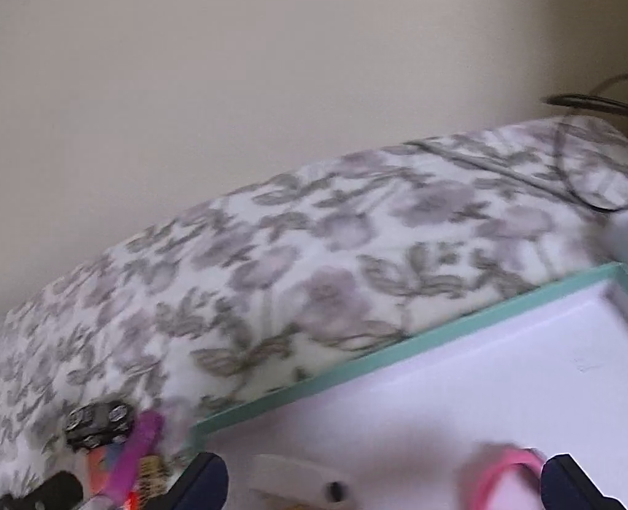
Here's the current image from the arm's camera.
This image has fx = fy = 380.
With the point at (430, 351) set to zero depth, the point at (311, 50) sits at 16.7 centimetres.
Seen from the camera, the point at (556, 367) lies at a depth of 17.8 centimetres.
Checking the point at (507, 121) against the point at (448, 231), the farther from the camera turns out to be the point at (507, 121).
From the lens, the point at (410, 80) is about 38.2 centimetres away.
